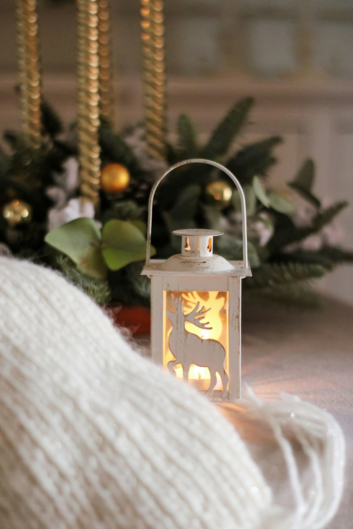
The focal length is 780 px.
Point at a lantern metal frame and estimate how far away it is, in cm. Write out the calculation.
Position in the image: (198, 283)
Opposite edges: (183, 160), (226, 397)
Apparent size = √((226 - 183)² + (397 - 160)²) = 241 px
Actual size ≈ 18.5 cm
Depth = focal length × actual size / apparent size = 780 × 18.5 / 241 = 59.9 cm
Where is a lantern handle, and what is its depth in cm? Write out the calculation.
Position in the image: (229, 175)
Opposite edges: (150, 195), (245, 211)
Apparent size = √((245 - 150)² + (211 - 195)²) = 96 px
Actual size ≈ 7.6 cm
Depth = focal length × actual size / apparent size = 780 × 7.6 / 96 = 61.8 cm
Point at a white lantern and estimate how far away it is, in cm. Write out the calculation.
Position in the image: (198, 306)
Opposite edges: (187, 160), (207, 391)
Apparent size = √((207 - 187)² + (391 - 160)²) = 232 px
Actual size ≈ 17.9 cm
Depth = focal length × actual size / apparent size = 780 × 17.9 / 232 = 60.2 cm
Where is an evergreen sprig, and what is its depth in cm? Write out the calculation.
Position in the image: (284, 273)
Opposite edges: (247, 279), (324, 268)
Apparent size = √((324 - 247)² + (279 - 268)²) = 78 px
Actual size ≈ 7.6 cm
Depth = focal length × actual size / apparent size = 780 × 7.6 / 78 = 76.0 cm
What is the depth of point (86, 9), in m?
0.72
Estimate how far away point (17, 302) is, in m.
0.53
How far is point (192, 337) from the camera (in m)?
0.60
